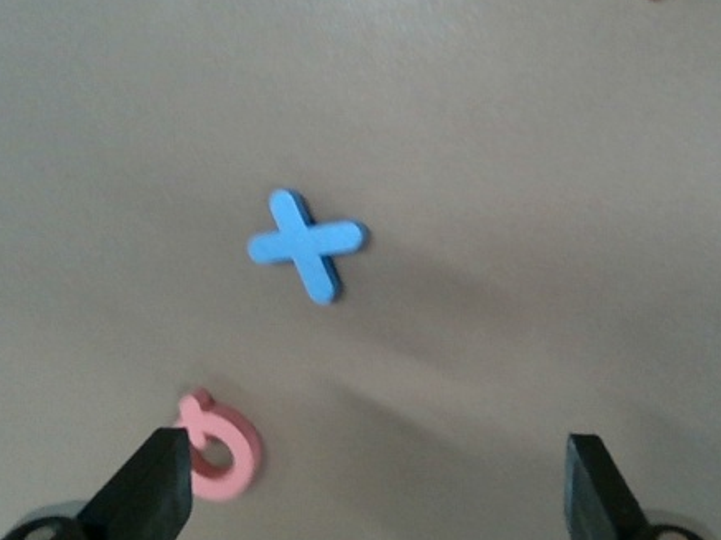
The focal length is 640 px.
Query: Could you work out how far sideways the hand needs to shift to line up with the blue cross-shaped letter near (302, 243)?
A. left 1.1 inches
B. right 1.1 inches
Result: A
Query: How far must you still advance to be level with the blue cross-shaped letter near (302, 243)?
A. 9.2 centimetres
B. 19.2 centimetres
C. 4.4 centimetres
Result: C
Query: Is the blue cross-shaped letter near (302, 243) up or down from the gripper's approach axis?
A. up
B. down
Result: A
